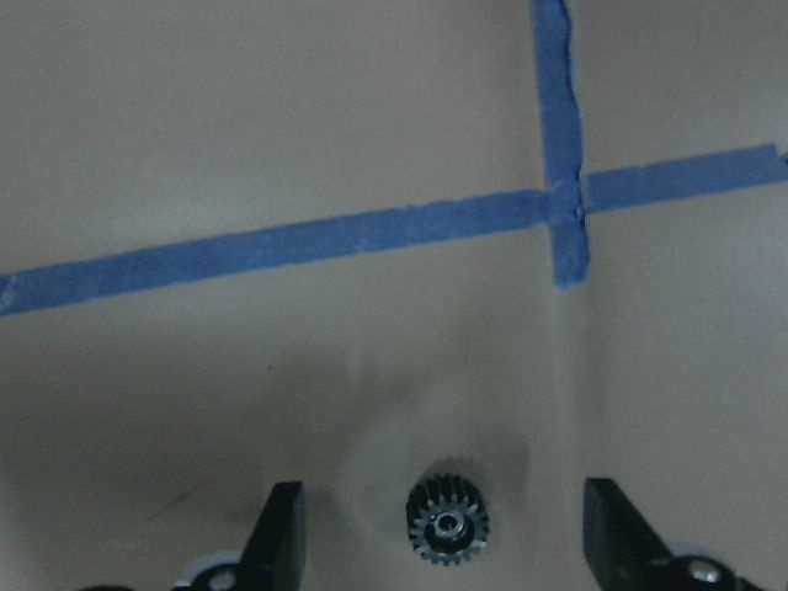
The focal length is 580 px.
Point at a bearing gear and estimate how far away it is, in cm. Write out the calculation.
Position in the image: (447, 514)
Opposite edges: (444, 476), (451, 561)
Span in the image = sqrt((451 - 444)^2 + (561 - 476)^2) = 85 px
Real span: about 2.6 cm
Depth = focal length * real span / span in the image = 580 * 2.6 / 85 = 17.7 cm
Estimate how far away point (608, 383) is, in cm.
15.8
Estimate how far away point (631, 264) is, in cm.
14.8
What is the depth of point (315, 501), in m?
0.17
